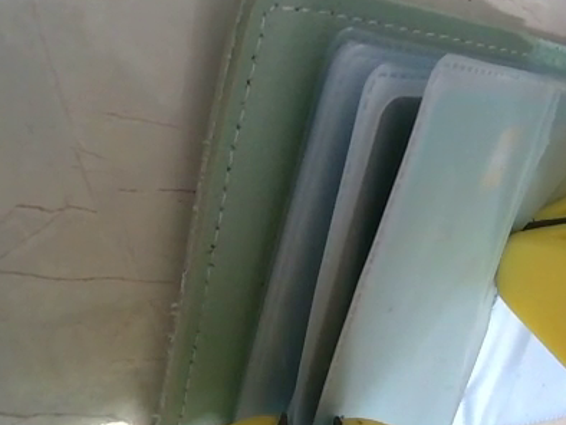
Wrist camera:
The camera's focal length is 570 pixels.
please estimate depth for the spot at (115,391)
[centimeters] Around 9.1 cm.
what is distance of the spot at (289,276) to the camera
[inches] Around 3.5 in.
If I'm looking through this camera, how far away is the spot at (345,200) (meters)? Around 0.083 m.
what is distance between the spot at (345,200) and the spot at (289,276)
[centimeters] Around 1.6 cm.
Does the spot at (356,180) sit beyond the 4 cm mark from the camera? Yes.
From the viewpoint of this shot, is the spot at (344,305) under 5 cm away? No.
